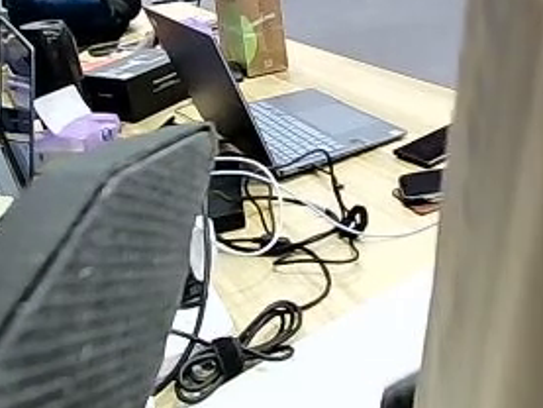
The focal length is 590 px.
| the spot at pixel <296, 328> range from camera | 24 inches. |
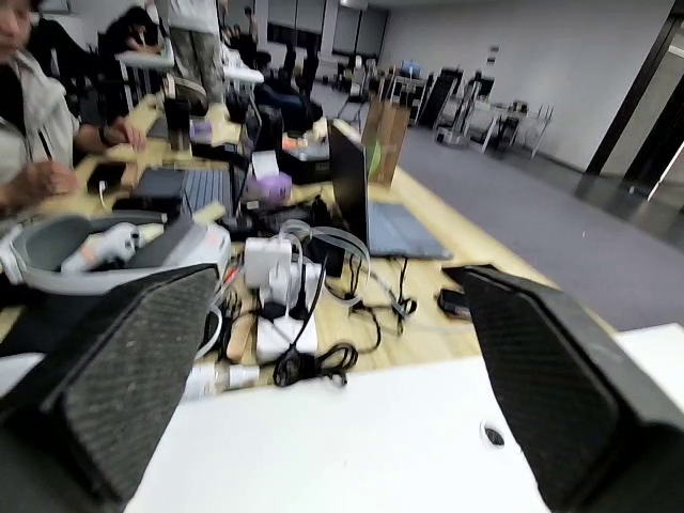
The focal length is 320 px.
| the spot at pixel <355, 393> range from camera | 17 inches. |
